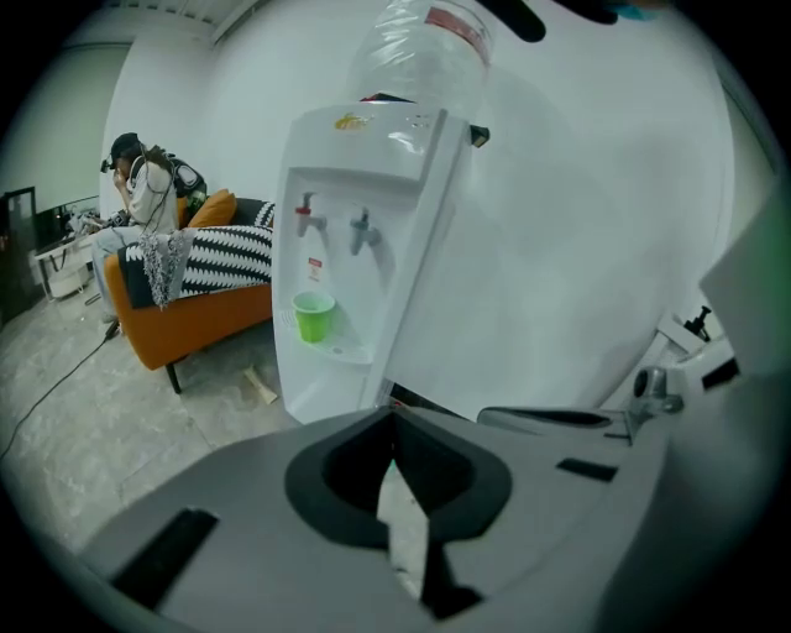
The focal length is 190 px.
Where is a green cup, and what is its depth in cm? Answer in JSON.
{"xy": [313, 317], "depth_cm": 29.0}
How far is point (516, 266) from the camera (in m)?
0.441
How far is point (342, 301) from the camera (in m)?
0.339
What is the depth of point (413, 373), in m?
0.696
